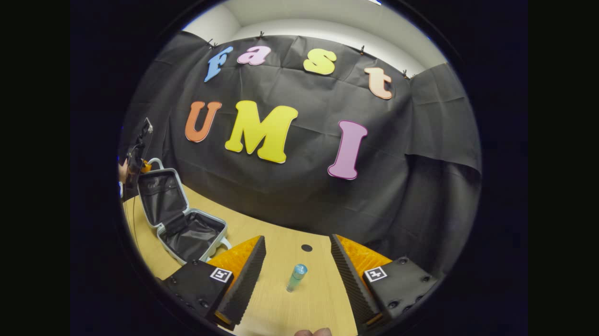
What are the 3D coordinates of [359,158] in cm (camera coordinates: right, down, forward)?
(30.6, -5.4, 72.3)

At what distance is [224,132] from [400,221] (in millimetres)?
1166

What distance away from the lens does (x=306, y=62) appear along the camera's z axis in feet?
2.344

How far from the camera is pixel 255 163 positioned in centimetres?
73.7

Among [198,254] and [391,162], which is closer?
[198,254]

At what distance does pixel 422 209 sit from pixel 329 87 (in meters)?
0.917

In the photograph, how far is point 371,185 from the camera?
73.3cm

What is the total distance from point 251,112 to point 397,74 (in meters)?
1.115

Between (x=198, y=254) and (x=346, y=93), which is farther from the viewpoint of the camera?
(x=346, y=93)

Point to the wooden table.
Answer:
(275, 306)

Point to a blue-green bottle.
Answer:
(296,278)

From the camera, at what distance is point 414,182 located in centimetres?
69.5

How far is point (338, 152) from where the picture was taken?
0.710 metres

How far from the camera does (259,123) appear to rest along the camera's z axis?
0.729 metres

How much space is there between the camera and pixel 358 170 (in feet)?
2.386

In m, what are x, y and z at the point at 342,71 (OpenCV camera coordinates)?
(0.262, -0.673, 0.719)

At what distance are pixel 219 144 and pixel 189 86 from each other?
2.198 feet

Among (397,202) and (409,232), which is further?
(397,202)

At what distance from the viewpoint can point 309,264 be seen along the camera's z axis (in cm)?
48.0
